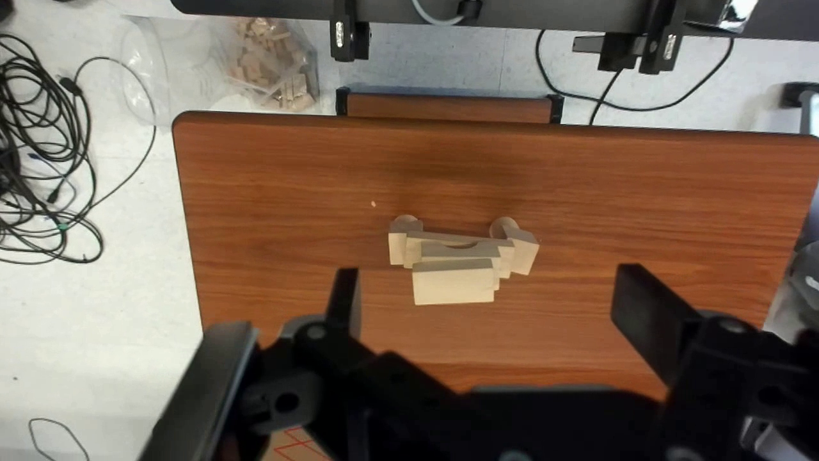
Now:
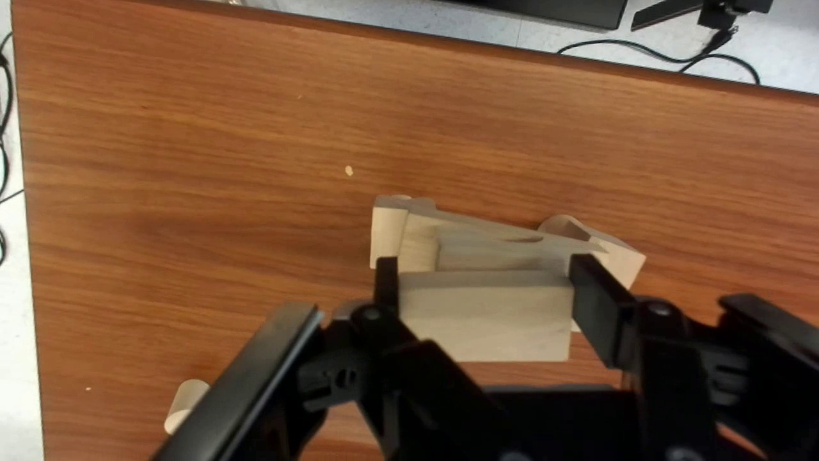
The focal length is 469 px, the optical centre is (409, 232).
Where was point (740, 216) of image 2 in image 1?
[613, 208]
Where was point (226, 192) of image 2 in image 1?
[303, 223]
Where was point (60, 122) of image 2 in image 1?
[204, 192]
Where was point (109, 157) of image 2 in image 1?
[234, 209]
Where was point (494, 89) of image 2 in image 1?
[454, 150]
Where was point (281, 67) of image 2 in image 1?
[328, 150]
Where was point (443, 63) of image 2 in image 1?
[422, 138]
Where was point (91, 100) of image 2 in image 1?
[221, 178]
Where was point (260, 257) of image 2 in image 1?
[327, 258]
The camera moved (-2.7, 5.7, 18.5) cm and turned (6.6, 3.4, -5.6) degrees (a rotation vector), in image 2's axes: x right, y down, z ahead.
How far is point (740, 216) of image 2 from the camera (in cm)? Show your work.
Same point in image 1: (613, 208)
Lens distortion: small
Without the rotation = (613, 208) rotated by (-6.6, -3.4, 5.6) degrees = (580, 280)
Disparity in x = 580 − 740 = -160 px
Pixels from centre = 580 − 409 = 171 px
Depth = (focal length × move right − pixels from centre × move ahead) / disparity = (469 × (-2.7) − 171 × 18.5) / (-160) = (-1266.3 − 3163.5) / (-160) = -4429.8 / (-160) = 27.7 cm
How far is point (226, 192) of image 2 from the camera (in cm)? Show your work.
Same point in image 1: (303, 223)
Lens distortion: small
Without the rotation = (303, 223) rotated by (-6.6, -3.4, 5.6) degrees = (272, 265)
Disparity in y = 265 − 192 = 73 px
Pixels from centre = 265 − 232 = 33 px
Depth = (focal length × move down − pixels from centre × move ahead) / disparity = (469 × 5.7 − 33 × 18.5) / 73 = (2673.3 − 610.5) / 73 = 2062.8 / 73 = 28.3 cm
